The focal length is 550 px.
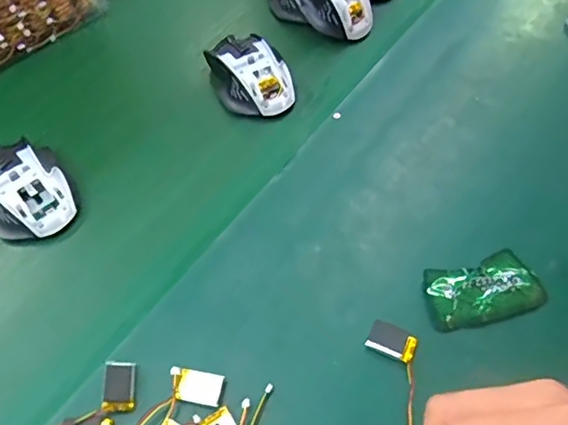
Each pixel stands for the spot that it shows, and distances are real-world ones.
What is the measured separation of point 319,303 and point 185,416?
0.122 meters

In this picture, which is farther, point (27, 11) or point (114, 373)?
point (27, 11)

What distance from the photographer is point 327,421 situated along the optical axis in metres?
0.353

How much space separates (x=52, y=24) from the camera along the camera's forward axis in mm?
622

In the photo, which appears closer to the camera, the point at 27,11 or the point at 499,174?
the point at 499,174

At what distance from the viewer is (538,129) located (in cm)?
49.8

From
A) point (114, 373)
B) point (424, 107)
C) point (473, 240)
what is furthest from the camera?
point (424, 107)

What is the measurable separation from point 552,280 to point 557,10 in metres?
0.358

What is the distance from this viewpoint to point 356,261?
16.79 inches

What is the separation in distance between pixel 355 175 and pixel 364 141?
1.70 inches

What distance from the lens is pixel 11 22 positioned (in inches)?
23.15

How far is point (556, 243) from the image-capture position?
0.431m

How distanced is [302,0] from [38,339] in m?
0.429

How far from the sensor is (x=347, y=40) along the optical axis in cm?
60.7

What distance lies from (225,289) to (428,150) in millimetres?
223

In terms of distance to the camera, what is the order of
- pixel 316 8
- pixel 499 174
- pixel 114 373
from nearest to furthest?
1. pixel 114 373
2. pixel 499 174
3. pixel 316 8

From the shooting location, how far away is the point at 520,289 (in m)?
0.394

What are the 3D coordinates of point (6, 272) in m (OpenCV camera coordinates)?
(-0.227, 0.050, 0.446)

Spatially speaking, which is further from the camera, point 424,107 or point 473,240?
point 424,107

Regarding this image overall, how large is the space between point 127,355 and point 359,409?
0.536 ft

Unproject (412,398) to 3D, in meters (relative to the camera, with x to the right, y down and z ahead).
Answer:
(0.084, 0.122, 0.359)

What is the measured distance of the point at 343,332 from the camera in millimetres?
385

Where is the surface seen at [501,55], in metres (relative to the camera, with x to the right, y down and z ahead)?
(0.225, -0.163, 0.564)
